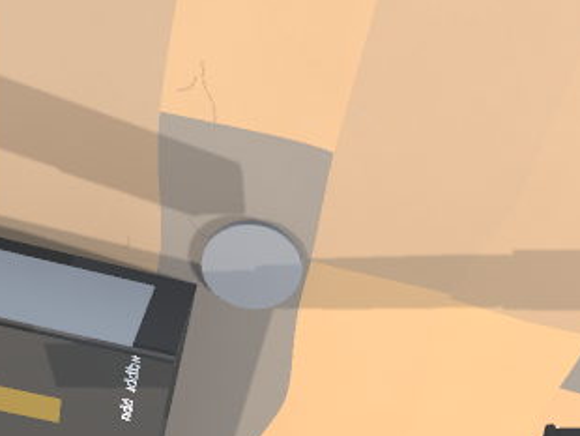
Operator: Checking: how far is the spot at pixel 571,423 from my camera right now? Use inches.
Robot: 6.1 in
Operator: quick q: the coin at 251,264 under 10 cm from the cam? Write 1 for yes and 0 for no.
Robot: 0
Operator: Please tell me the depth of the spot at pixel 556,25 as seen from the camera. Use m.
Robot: 0.112 m
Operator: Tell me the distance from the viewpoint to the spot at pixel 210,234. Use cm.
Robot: 13.5 cm
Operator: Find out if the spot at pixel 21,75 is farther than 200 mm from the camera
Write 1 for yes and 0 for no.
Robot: 0
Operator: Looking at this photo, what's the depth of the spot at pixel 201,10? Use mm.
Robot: 115 mm
